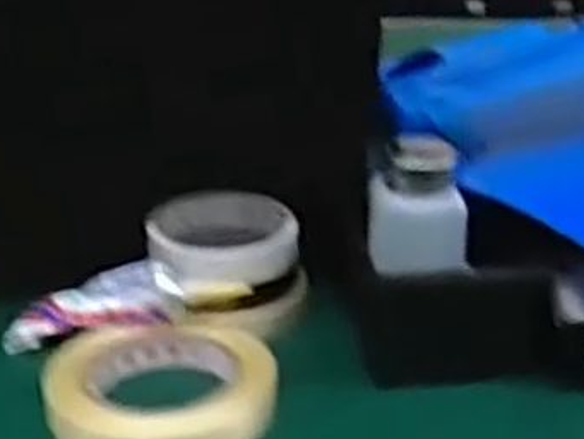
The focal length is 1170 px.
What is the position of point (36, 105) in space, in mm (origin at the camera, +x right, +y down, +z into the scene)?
(-175, -78, 836)

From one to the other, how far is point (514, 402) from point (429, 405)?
0.160 ft

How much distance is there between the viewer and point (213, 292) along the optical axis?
2.222 feet

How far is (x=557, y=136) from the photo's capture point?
3.068 feet

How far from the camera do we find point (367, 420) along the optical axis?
25.85 inches

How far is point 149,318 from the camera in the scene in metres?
0.69

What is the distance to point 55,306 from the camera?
70.8cm

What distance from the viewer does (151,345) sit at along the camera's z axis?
686 millimetres

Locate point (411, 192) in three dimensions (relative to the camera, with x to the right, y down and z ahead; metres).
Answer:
(0.067, -0.015, 0.647)

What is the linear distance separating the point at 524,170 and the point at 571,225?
63 millimetres

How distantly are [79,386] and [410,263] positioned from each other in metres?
0.19

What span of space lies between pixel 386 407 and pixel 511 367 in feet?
0.24

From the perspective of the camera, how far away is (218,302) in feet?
2.23

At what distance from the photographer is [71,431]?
61.4 centimetres

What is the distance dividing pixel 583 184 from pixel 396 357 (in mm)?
357

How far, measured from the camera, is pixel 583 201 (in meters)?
0.95

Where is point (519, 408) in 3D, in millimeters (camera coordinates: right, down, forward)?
(129, 107, 649)

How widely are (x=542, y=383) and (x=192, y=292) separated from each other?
206 millimetres
